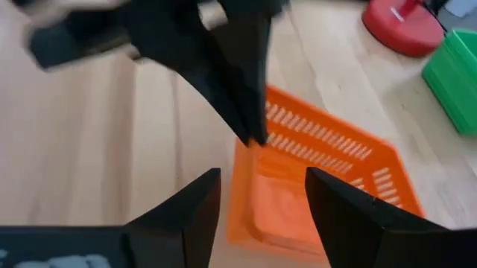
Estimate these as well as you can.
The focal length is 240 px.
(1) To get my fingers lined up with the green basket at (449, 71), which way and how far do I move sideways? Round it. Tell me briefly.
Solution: Maybe 0.29m right.
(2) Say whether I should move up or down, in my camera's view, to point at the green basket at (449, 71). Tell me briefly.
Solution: Up, as the camera sees it.
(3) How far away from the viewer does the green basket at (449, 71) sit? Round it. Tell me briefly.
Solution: Roughly 0.34m from the viewpoint.
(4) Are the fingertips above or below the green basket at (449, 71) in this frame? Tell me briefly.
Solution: The fingertips appear below the green basket at (449, 71) in the frame.
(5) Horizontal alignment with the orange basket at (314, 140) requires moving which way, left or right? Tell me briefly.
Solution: Right for the orange basket at (314, 140).
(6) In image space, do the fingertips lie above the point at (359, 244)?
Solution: Yes.
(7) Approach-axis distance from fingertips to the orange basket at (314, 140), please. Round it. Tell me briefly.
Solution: About 0.10m along the axis.
